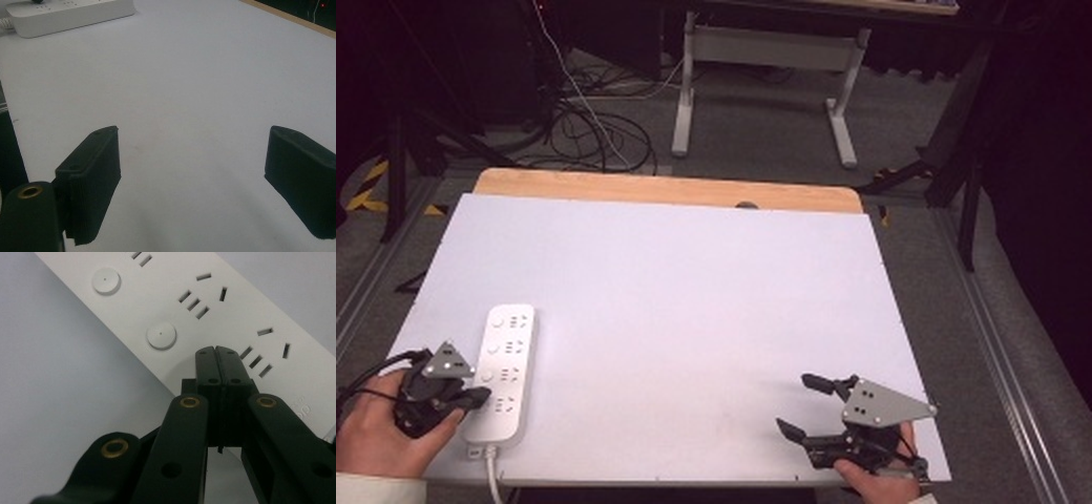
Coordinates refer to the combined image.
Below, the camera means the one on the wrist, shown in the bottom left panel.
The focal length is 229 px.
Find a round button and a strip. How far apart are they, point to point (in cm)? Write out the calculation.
Round button: at (161, 335), depth ≈ 11.2 cm
Strip: at (197, 315), depth ≈ 11.6 cm
Difference in the image plane ≈ 2.1 cm
Depth difference = 11.6 - 11.2 = 0.4 cm
Distance = sqrt(difference in the image plane^2 + depth difference^2) = sqrt(2.1^2 + 0.4^2) = 2.1 cm
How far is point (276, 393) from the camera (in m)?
0.107
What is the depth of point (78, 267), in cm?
12.1
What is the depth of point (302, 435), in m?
0.062
